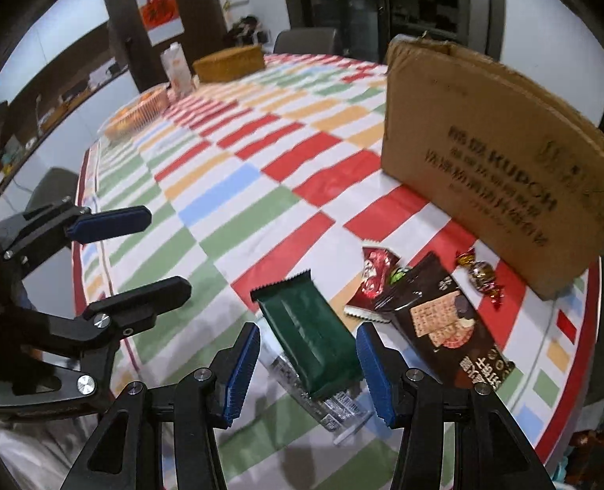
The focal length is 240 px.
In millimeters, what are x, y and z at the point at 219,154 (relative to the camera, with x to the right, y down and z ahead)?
(-123, -137, 333)

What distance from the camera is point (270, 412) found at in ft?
0.46

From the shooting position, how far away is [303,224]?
0.759 feet

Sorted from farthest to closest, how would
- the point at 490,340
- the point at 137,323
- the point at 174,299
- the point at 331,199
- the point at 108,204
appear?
the point at 108,204, the point at 331,199, the point at 490,340, the point at 174,299, the point at 137,323

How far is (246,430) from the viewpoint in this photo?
0.434 ft

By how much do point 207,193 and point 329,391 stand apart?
0.26 m

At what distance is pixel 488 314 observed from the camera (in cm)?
15.3

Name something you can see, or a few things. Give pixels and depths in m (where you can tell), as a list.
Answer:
- counter (242, 211): 0.254 m
- cardboard box (482, 164): 0.144 m
- clear wrapper (338, 411)

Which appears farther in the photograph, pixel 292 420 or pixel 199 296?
pixel 199 296

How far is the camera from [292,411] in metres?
0.14

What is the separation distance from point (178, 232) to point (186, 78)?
666mm

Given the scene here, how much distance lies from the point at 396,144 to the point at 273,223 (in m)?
0.14

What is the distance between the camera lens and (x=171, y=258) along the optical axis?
233 mm

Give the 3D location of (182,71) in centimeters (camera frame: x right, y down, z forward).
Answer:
(-37.8, -55.8, 55.7)

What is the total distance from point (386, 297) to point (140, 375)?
0.22 metres

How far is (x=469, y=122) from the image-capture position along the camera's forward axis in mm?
131

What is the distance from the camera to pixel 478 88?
0.347 feet

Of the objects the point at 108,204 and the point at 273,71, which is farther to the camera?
the point at 273,71
